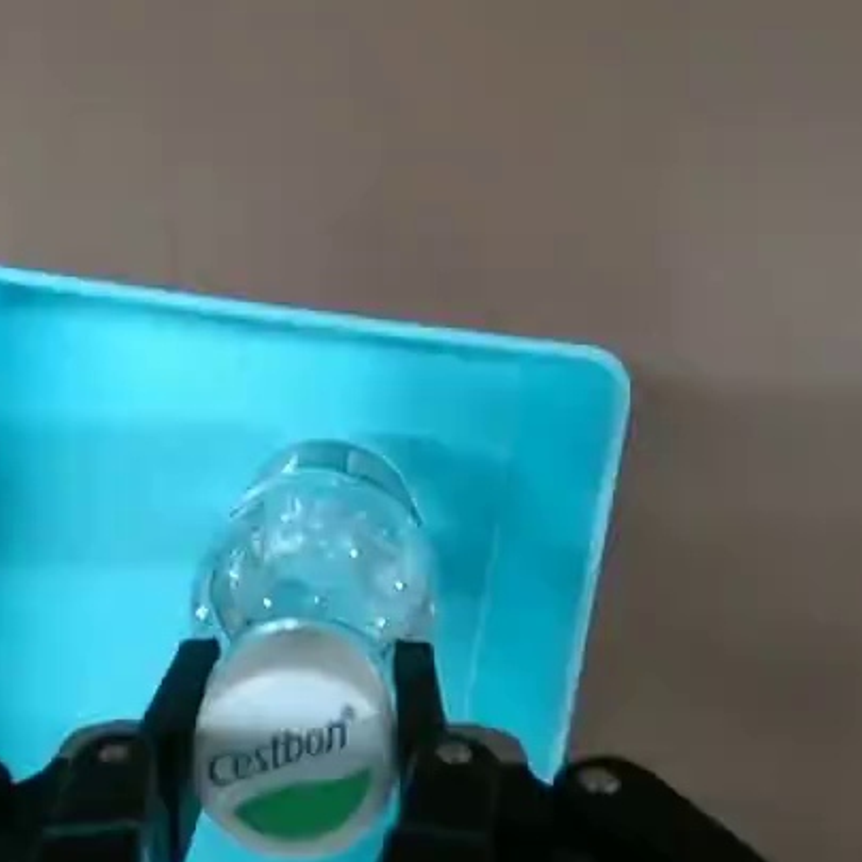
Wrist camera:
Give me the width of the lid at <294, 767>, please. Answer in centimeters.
2.9 centimeters

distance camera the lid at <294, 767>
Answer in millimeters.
123 millimeters

